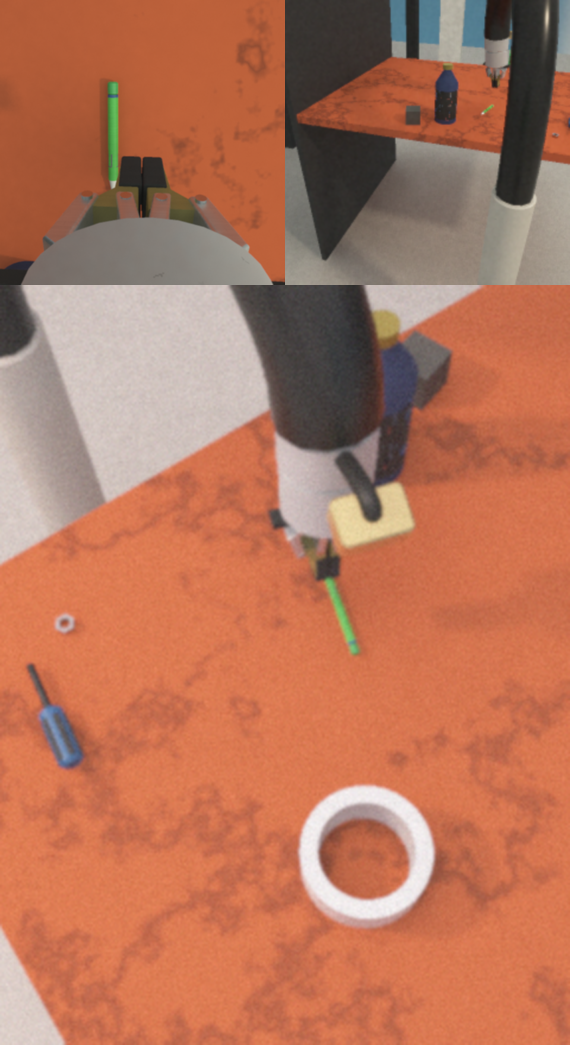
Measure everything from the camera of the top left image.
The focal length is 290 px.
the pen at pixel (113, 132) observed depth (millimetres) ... 229
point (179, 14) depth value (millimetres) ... 219
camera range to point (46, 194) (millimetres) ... 248
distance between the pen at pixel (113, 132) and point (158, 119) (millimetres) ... 39
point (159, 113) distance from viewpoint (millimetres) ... 237
